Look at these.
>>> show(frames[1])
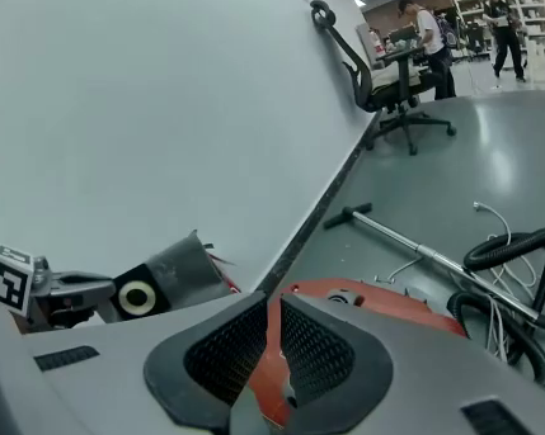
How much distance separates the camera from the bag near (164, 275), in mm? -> 289 mm
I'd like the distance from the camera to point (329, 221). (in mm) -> 944 mm
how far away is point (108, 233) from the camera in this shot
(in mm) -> 413 mm
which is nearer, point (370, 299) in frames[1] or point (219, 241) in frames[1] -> point (370, 299) in frames[1]
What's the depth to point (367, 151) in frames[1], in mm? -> 1339 mm
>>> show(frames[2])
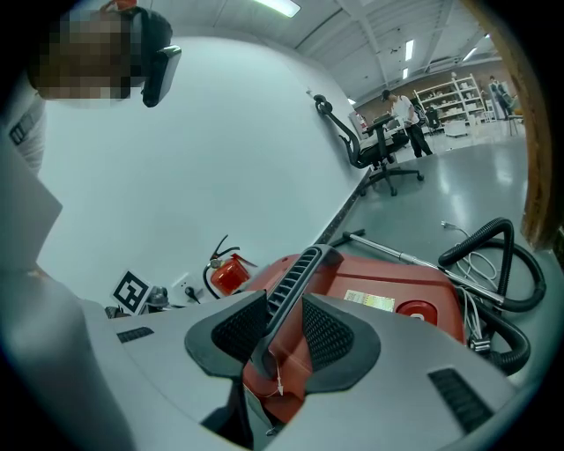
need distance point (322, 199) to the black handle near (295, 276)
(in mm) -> 930 mm
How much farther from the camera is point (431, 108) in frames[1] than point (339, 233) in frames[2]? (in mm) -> 404 mm
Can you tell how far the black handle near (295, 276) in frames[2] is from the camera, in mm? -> 123 mm
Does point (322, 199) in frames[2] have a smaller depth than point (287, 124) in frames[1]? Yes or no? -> no
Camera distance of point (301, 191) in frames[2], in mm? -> 845 mm
